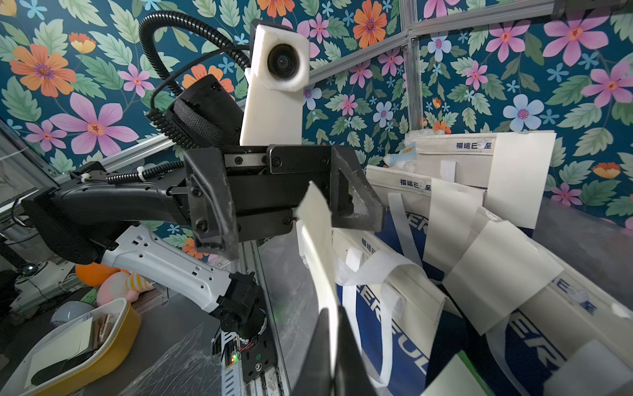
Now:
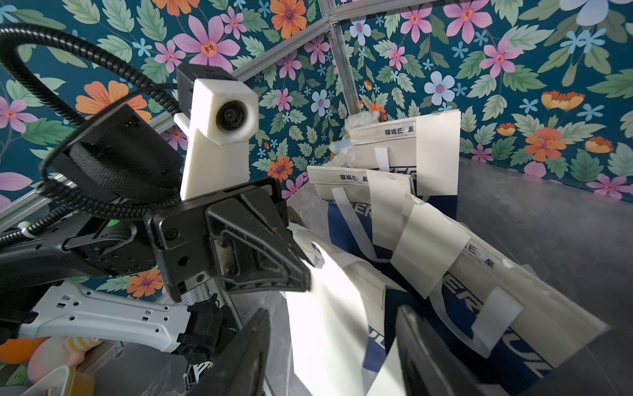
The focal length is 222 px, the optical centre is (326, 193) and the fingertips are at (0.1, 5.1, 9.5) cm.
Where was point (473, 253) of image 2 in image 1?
[563, 290]
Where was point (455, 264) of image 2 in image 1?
[533, 300]
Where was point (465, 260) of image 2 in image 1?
[548, 298]
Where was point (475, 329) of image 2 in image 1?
[548, 388]
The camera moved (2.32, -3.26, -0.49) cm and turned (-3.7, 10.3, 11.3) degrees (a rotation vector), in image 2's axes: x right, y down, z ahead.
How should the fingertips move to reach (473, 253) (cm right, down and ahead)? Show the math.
Match in image 1: (563, 290)
Lens distortion: small
With the camera's turn undone = (563, 290) rotated by (3.7, -10.3, -11.3) degrees = (498, 224)
Parallax in y = 224 - 253 = -29 px
Pixels from centre = 224 - 193 = 31 px
Depth = (focal length · move down - pixels from centre · move ahead) / parallax = (222 · (-3.26) - 31 · (-0.49)) / (-29) = (-723.72 - (-15.19)) / (-29) = -708.53 / (-29) = 24.4 cm
Right of the camera ≈ 16.1 cm
Down from the camera ≈ 6.2 cm
Offset = (right, down, depth) - fingertips = (16.1, 6.2, 24.4) - (0.1, 5.1, 9.5) = (16.0, 1.1, 14.9) cm
Between the fingers? no
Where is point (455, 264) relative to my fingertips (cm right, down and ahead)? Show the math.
Match in image 1: (533, 300)
Lens distortion: small
With the camera's turn undone = (533, 300) rotated by (3.7, -10.3, -11.3) degrees = (478, 238)
Parallax in y = 238 - 264 = -26 px
Pixels from centre = 238 - 193 = 45 px
Depth = (focal length · move down - pixels from centre · move ahead) / parallax = (222 · (-3.26) - 45 · (-0.49)) / (-26) = (-723.72 - (-22.05)) / (-26) = -701.67 / (-26) = 27.0 cm
Right of the camera ≈ 15.7 cm
Down from the camera ≈ 8.1 cm
Offset = (right, down, depth) - fingertips = (15.7, 8.1, 27.0) - (0.1, 5.1, 9.5) = (15.6, 3.0, 17.5) cm
Between the fingers? no
